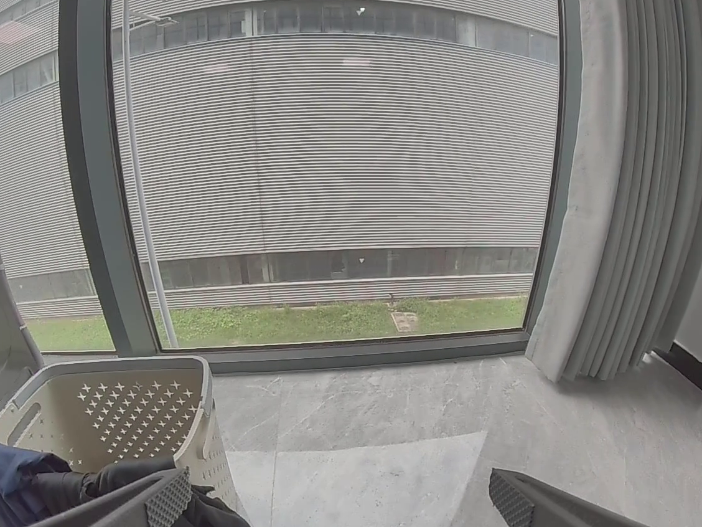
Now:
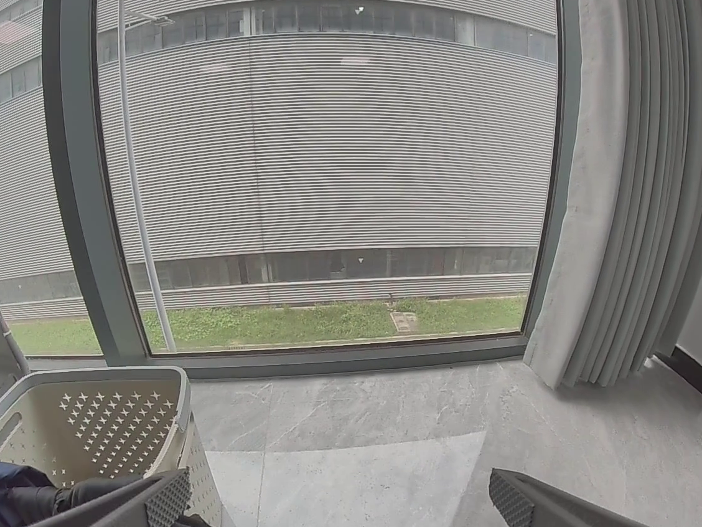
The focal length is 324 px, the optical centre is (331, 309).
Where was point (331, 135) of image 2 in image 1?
[341, 136]
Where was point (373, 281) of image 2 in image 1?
[380, 278]
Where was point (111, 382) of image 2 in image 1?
[132, 371]
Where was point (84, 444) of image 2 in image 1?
[101, 435]
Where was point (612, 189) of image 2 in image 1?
[611, 189]
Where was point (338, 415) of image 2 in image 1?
[347, 408]
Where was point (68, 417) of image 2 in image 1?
[87, 407]
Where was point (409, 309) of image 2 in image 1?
[410, 309]
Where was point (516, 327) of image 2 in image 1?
[517, 324]
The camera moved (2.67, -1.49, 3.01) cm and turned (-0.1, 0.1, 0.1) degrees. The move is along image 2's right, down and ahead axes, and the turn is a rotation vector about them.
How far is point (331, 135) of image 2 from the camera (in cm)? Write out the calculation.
Same point in image 1: (341, 136)
Lens distortion: too large to triangulate
Depth ≈ 83.6 cm
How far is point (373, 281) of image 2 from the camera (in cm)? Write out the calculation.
Same point in image 1: (380, 278)
Lens distortion: small
Without the rotation = (380, 278) rotated by (0.1, -0.1, -0.1) degrees = (379, 277)
Parallax in x = 379 − 373 = 6 px, too small to triangulate
Depth ≈ 104.1 cm
